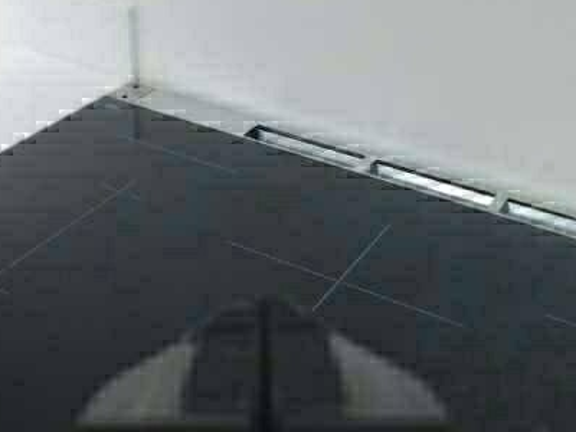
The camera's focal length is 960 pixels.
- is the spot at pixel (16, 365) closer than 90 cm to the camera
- Yes.
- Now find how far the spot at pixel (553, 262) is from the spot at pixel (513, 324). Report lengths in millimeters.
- 108 mm.
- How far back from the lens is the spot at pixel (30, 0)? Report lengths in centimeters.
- 110.0 cm.
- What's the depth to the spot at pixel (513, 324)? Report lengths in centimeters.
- 76.0 cm.
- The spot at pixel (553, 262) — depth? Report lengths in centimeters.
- 84.2 cm.
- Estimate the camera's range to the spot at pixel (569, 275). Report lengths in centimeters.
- 82.8 cm.
